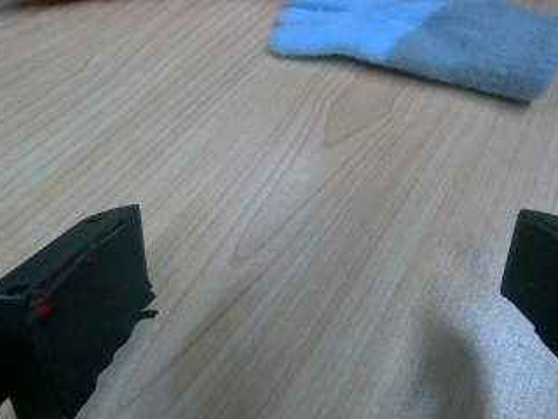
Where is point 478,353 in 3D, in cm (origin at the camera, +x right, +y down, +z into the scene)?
(5.5, 4.0, 10.2)

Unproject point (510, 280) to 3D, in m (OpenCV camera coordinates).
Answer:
(0.053, 0.016, 0.085)

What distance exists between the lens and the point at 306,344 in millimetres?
107

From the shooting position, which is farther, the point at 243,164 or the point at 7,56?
the point at 7,56

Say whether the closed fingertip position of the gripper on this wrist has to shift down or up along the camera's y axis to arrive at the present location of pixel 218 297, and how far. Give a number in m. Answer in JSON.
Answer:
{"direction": "down", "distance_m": 0.019}

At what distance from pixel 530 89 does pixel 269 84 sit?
4.26 inches

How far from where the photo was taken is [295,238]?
126 mm

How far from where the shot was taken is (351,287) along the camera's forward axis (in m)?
0.12

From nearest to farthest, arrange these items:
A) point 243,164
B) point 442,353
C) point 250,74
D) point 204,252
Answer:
point 442,353
point 204,252
point 243,164
point 250,74

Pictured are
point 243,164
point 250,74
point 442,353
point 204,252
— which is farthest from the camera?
point 250,74

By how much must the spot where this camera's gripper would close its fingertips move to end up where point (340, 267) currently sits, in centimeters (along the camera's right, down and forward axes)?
(0.7, 1.1, 0.6)

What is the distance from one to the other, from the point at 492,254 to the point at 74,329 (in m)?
0.12

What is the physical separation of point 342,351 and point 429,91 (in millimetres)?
120

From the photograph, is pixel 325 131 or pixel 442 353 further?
pixel 325 131

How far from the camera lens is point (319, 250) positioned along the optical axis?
0.12 metres

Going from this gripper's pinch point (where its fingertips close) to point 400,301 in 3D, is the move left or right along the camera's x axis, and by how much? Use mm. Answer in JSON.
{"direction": "right", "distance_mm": 23}

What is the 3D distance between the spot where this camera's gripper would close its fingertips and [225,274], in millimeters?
33

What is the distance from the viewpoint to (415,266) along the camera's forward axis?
11.8 centimetres

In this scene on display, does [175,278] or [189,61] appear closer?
[175,278]

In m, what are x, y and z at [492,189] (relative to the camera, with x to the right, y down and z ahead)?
(0.076, -0.007, 0.133)

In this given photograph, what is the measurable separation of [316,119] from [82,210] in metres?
0.10

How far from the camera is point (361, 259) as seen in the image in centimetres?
12.0

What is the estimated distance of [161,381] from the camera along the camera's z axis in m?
0.10

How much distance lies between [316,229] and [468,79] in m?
0.10

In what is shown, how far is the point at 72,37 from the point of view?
204 millimetres

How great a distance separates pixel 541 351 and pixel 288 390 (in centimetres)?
7.0

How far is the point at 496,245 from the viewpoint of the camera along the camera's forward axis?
12.0cm
